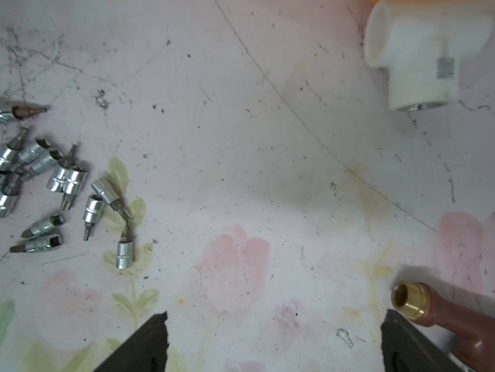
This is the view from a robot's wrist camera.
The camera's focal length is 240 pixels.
Measure the sideways offset of the white pipe fitting at pixel 424,34 from the jaws. I need it in m.
0.082m to the right

Measure the sideways offset of the brown tap fitting at pixel 490,343 from the jaws. I need it in m.
0.151m to the right

image from the wrist: is it up or down to get on the white pipe fitting at pixel 424,34
up

